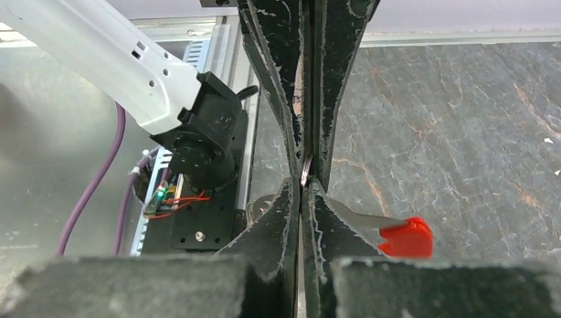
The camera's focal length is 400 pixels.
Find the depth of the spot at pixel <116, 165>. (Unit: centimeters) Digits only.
54

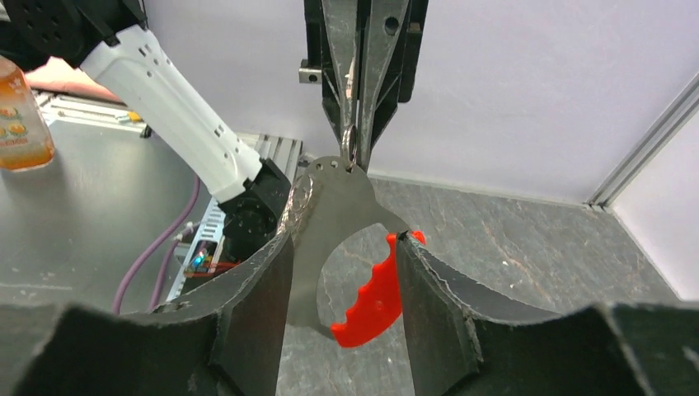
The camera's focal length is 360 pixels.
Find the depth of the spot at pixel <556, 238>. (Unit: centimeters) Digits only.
69

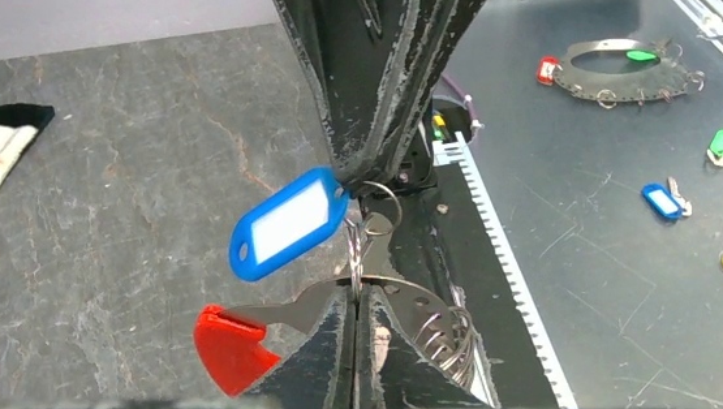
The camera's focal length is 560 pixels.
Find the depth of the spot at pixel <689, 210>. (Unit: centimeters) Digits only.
56

